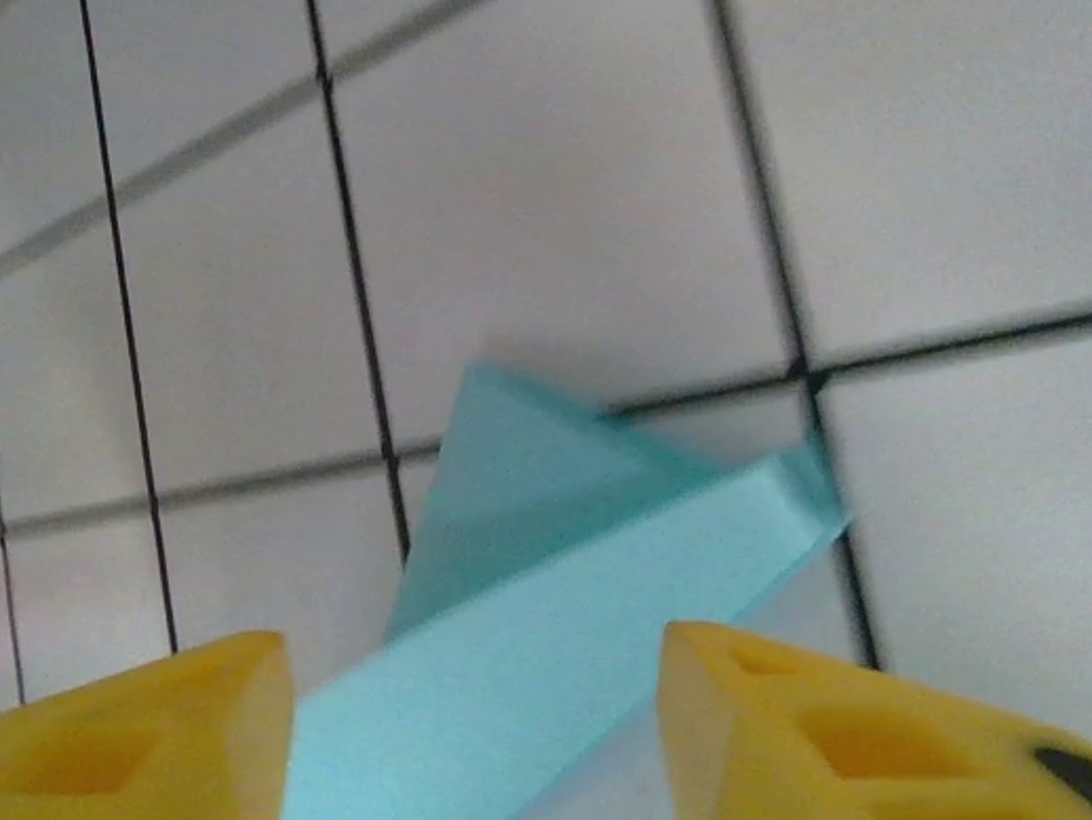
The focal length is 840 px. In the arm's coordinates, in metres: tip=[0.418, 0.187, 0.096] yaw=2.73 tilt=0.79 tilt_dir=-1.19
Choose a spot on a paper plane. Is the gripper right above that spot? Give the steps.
Paper plane: pixel (591, 578)
Spot straight below the gripper: (710, 565)
Offset right in the image ≈ -0.022 m
Offset up in the image ≈ -0.004 m
Image right, in the arm's axes = (cos(yaw), sin(yaw)) = (cos(2.73), sin(2.73)) = (-0.916, 0.400)
Image up, in the arm's axes = (-sin(yaw), cos(yaw)) = (-0.400, -0.916)
Move = offset right × image right + offset up × image up = -0.022 × (-0.916, 0.400) + (-0.004) × (-0.400, -0.916) = (0.022, -0.005) m
Target = tip + move = (0.418, 0.187) + (0.022, -0.005) = (0.440, 0.182) m
Length of the move = √(0.022² + (-0.005)²) = 0.023 m
Lined up (within 0.02 m)? 0.023 ≥ 0.02, so no
